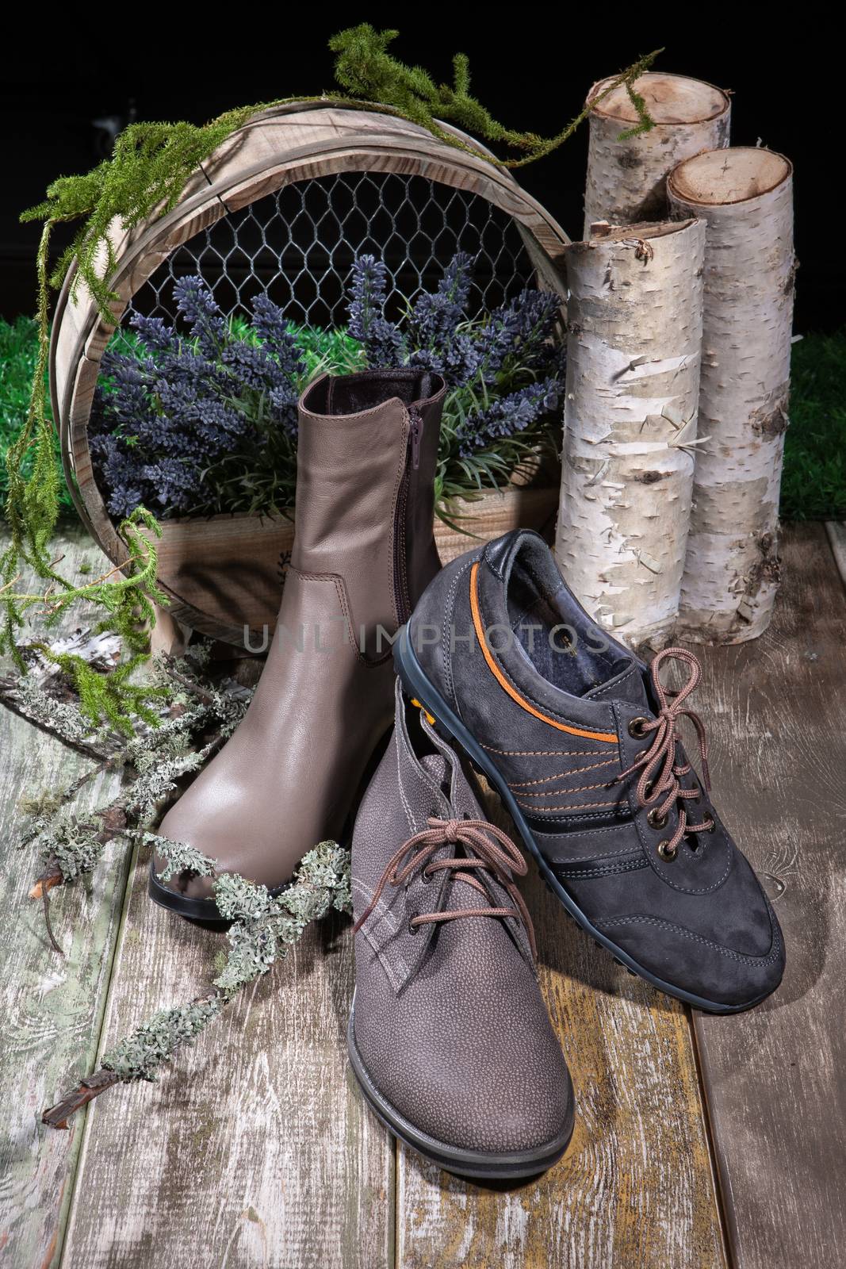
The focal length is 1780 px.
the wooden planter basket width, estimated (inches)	10.8
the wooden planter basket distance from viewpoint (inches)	34.2
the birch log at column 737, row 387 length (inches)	10.6
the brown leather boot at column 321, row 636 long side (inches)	11.2
